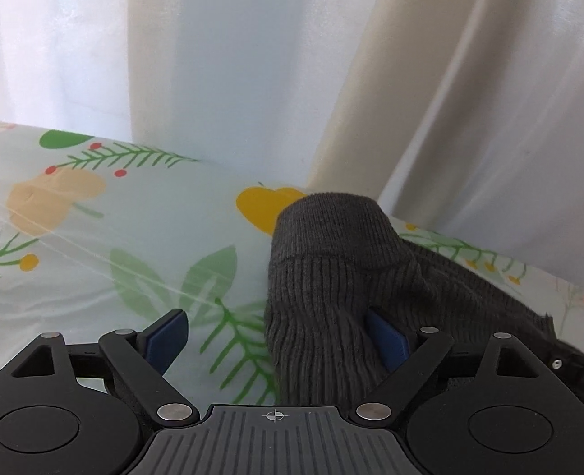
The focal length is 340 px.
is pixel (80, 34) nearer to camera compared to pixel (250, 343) No.
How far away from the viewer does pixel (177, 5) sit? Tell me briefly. Close to 19 cm.
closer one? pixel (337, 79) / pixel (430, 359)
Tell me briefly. Pixel (430, 359).
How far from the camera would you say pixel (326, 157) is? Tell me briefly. 25 cm or so.
